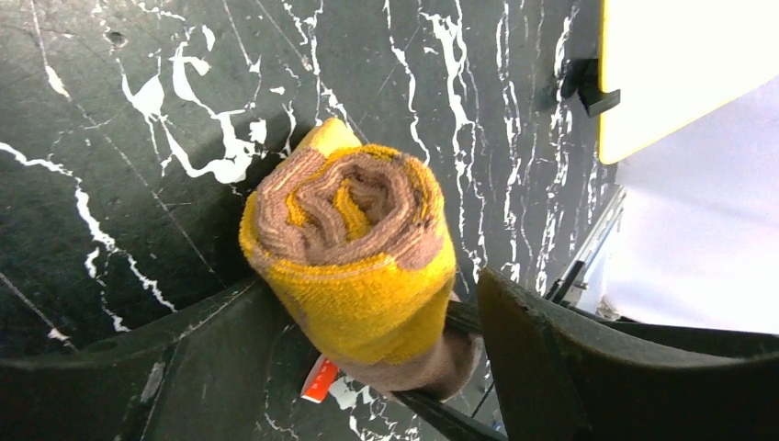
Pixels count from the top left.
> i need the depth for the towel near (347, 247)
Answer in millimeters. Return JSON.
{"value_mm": 106}
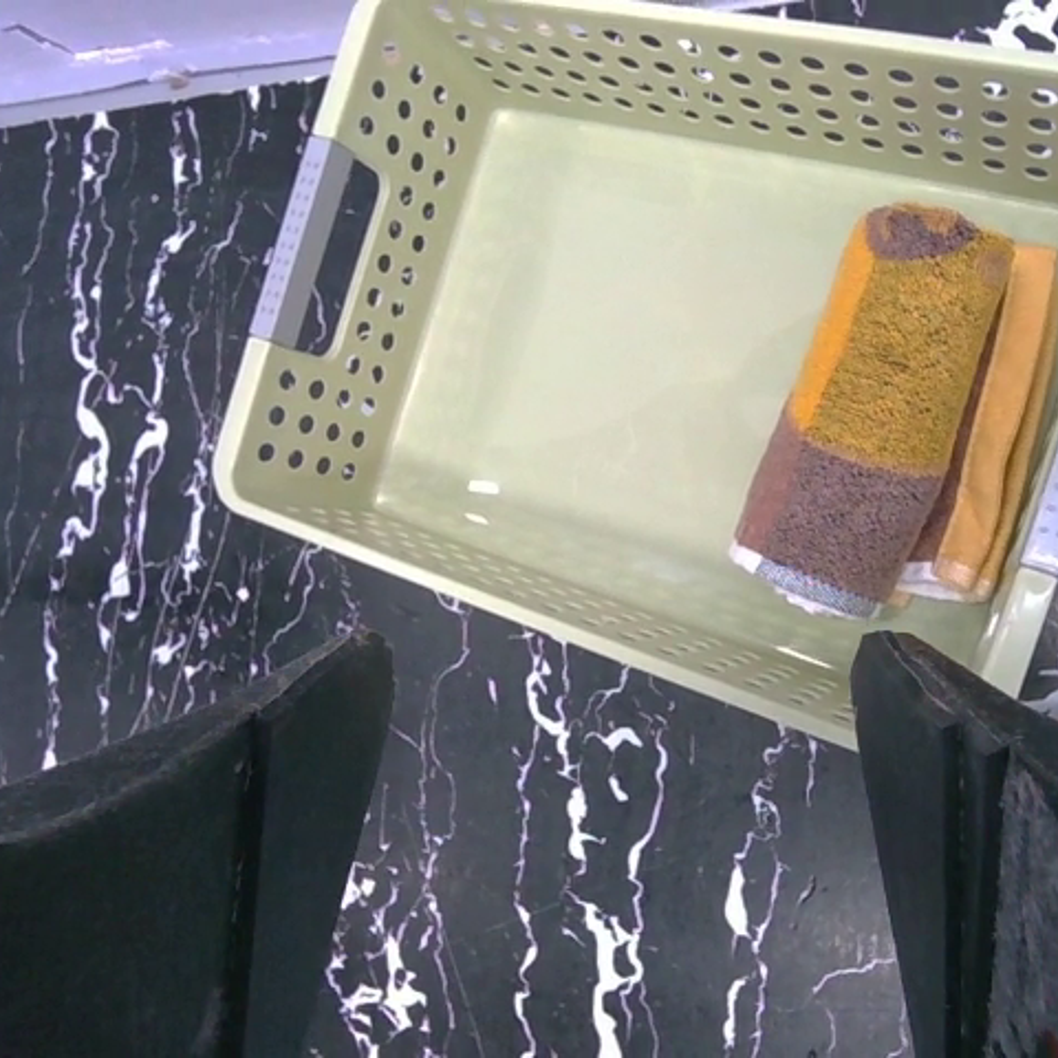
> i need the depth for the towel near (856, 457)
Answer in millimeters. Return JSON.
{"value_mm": 302}
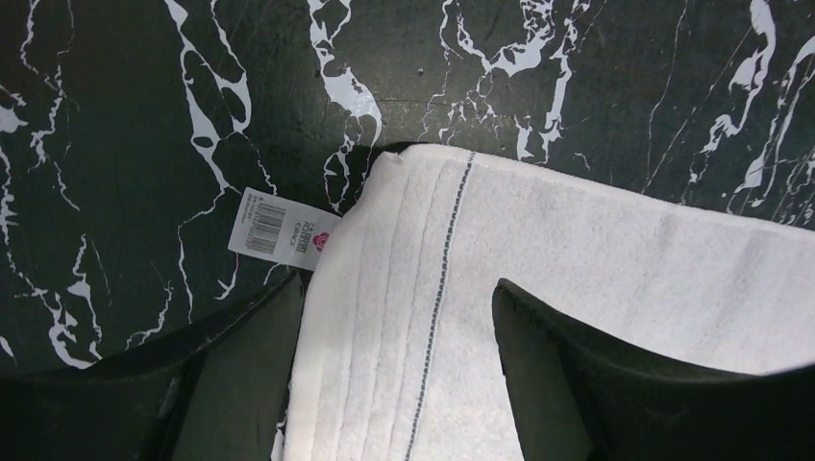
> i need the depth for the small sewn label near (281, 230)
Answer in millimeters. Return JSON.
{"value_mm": 187}
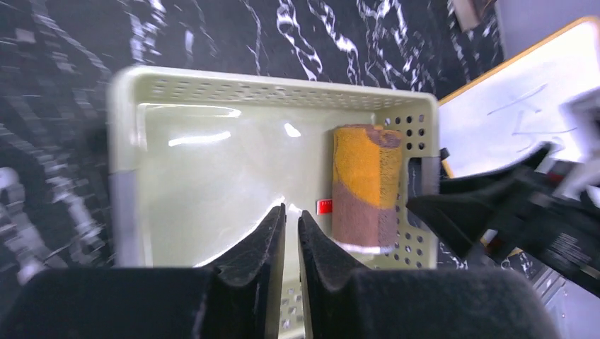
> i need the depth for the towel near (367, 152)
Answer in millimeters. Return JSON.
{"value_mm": 313}
